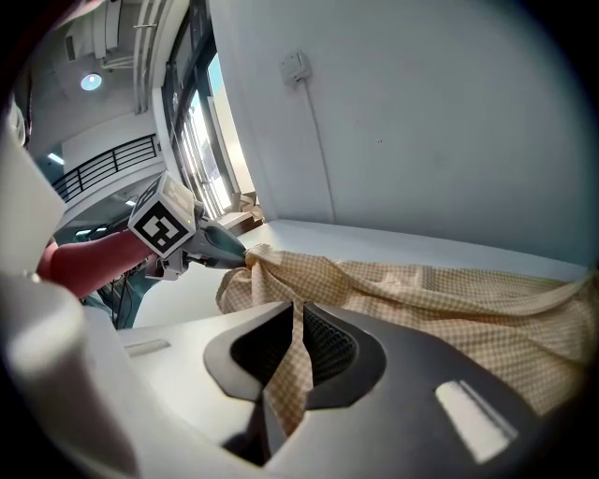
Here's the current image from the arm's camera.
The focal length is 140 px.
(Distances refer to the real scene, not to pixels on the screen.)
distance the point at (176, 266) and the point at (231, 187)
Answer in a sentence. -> Taking depth into account, the point at (176, 266) and the point at (231, 187) are 143.1 centimetres apart.
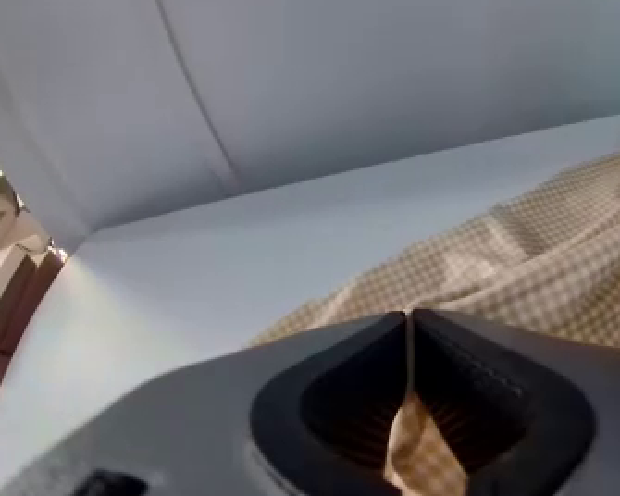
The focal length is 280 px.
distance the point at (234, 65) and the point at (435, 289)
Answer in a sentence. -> Taking depth into account, the point at (234, 65) and the point at (435, 289) are 30.8 centimetres apart.
